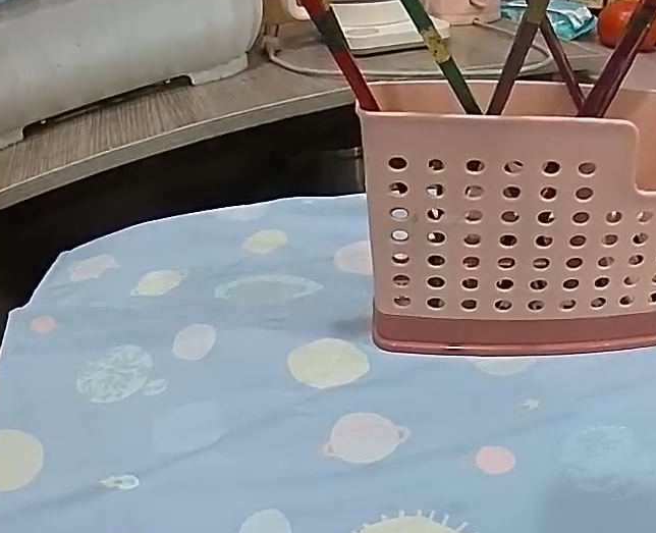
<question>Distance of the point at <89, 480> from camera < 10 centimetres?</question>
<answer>No.</answer>
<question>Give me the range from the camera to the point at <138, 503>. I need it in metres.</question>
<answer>I'd estimate 0.290 metres.</answer>
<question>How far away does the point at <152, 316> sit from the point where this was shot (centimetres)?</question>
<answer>It's 42.4 centimetres away.</answer>
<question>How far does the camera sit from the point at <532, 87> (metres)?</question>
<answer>Close to 0.334 metres.</answer>
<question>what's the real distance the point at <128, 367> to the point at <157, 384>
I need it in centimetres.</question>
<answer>Around 3.0 centimetres.</answer>
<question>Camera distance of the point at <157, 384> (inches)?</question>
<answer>That's 14.3 inches.</answer>
